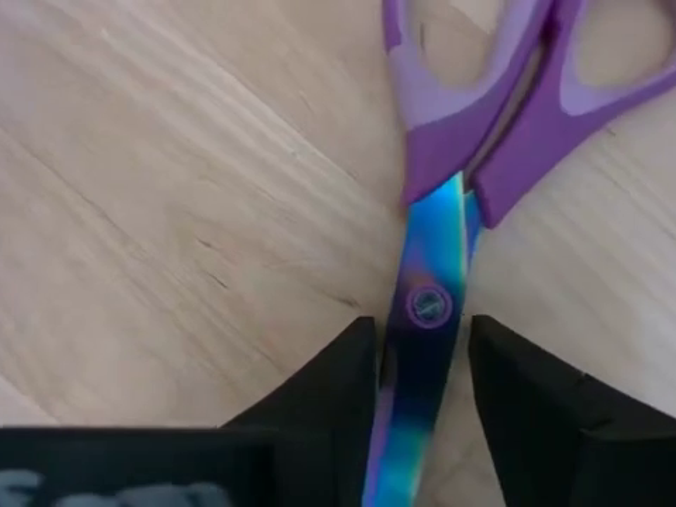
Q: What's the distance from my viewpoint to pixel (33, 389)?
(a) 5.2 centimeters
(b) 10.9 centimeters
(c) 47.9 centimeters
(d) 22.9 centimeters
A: b
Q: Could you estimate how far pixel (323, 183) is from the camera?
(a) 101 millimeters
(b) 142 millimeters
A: a
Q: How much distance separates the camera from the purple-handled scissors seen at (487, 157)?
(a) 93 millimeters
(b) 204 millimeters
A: a
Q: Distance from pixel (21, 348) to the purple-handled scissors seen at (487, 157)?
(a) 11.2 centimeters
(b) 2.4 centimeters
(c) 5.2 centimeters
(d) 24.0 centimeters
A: a
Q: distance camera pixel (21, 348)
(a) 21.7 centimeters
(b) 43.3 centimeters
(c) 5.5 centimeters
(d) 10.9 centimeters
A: d
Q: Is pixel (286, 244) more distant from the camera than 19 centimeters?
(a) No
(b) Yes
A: a
